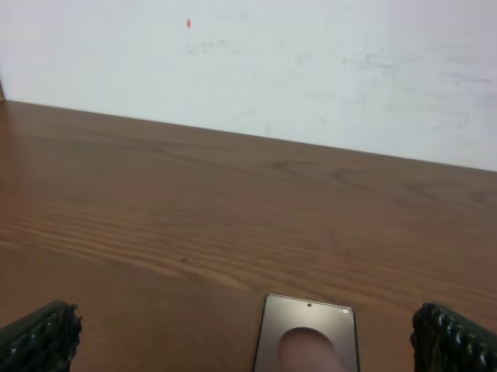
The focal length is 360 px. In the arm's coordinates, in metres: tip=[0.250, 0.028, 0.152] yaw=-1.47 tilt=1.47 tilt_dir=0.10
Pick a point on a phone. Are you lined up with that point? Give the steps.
Phone: pixel (306, 358)
Where the gripper would land, going straight down: below the image
Offset right in the image ≈ 0.057 m
Offset up in the image ≈ 0.097 m
Image right, in the arm's axes = (cos(yaw), sin(yaw)) = (cos(-1.47), sin(-1.47)) = (0.101, -0.995)
Image up, in the arm's axes = (-sin(yaw), cos(yaw)) = (0.995, 0.101)
Move = offset right · image right + offset up · image up = 0.057 · (0.101, -0.995) + 0.097 · (0.995, 0.101) = (0.102, -0.047) m
Target = tip + move = (0.250, 0.028) + (0.102, -0.047) = (0.352, -0.019) m
Distance to move = √(0.102² + (-0.047)²) = 0.112 m
Lined up (within 0.02 m)? 0.112 ≥ 0.02, so no
